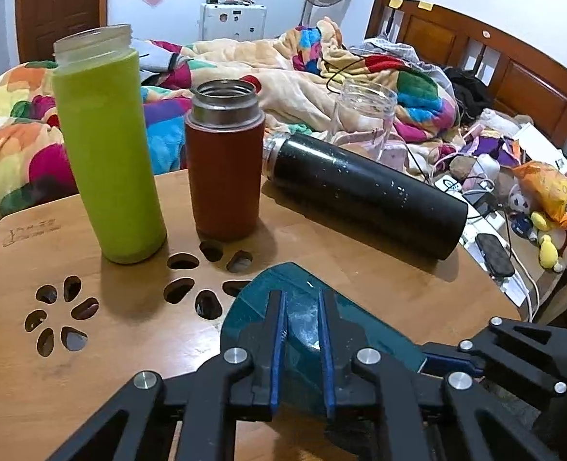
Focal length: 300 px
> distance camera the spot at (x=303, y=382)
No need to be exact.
Approx. 12cm.
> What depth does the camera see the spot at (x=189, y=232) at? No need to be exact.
Approx. 26cm.
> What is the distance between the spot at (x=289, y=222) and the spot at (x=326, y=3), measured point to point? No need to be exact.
Approx. 177cm.
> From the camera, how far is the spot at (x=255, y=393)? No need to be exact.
Approx. 7cm.
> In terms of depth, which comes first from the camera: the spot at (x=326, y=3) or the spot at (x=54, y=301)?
The spot at (x=54, y=301).
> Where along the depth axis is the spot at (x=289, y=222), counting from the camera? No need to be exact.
Approx. 28cm.
